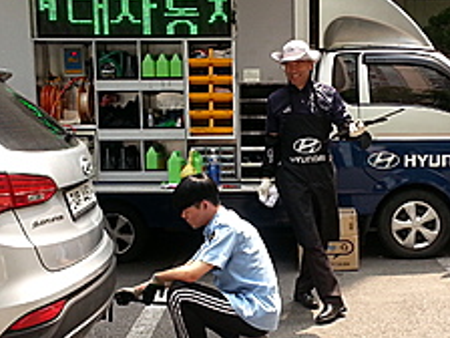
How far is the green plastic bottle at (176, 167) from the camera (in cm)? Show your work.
Edge pixels: (179, 151), (169, 184)
Real size ≈ 30.4 cm
Apparent size = √((179 − 169)² + (184 − 151)²) = 34 px
Focal length ≈ 840 px
Depth = focal length × real size / apparent size = 840 × 30.4 / 34 = 751.1 cm
